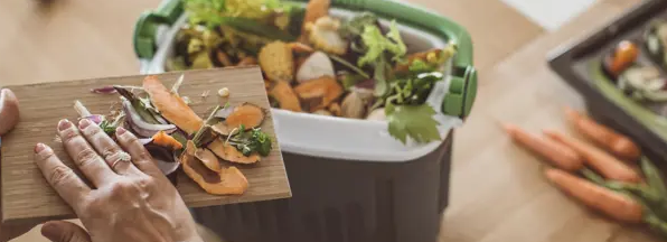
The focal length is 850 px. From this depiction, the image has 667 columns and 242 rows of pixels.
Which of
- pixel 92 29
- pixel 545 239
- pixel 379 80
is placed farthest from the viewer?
pixel 92 29

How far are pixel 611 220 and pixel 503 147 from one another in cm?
23

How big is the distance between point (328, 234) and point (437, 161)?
0.24 meters

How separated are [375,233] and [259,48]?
0.33m

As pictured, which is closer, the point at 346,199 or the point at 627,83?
the point at 346,199

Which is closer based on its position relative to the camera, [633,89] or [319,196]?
[319,196]

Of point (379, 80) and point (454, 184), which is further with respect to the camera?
point (454, 184)

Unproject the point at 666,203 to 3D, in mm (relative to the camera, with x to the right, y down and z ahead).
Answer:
(556, 137, 1431)

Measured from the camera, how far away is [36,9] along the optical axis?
72.1 inches

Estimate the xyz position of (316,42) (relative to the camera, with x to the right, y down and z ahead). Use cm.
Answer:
(-2, -11, 122)

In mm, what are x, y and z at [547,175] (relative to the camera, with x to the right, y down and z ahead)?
(386, 98, 1539)

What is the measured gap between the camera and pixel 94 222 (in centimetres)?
84

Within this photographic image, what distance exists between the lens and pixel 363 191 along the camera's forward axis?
3.92 feet

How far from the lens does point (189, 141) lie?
899 mm

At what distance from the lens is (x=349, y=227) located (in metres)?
1.29

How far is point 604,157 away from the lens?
1.54 metres

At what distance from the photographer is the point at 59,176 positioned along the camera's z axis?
0.84 meters

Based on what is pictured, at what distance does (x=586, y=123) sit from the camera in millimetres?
1589

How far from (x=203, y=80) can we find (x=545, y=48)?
959mm

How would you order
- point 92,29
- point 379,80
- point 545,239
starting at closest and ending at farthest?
point 379,80 → point 545,239 → point 92,29

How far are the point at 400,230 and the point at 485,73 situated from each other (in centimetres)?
53

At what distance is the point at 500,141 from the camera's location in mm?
1604

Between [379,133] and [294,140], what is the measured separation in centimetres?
11
